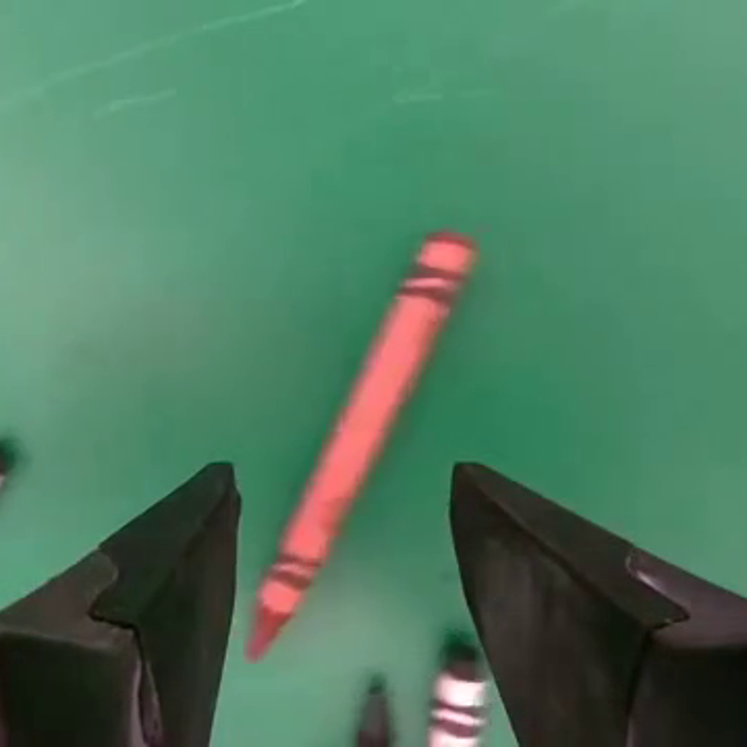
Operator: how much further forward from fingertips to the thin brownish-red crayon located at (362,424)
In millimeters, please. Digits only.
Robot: 32
